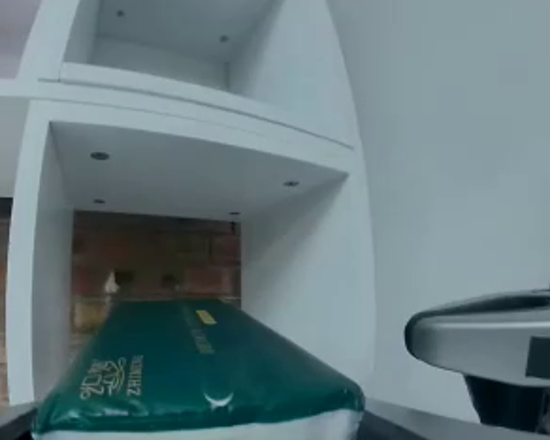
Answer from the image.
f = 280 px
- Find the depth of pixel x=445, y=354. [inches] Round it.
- Approximately 5 in.
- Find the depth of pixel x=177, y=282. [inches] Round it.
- Approximately 18 in.
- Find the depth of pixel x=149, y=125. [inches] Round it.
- Approximately 7 in.
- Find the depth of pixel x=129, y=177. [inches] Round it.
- Approximately 10 in.
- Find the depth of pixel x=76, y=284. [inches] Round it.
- Approximately 14 in.
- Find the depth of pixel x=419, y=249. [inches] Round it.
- Approximately 23 in.
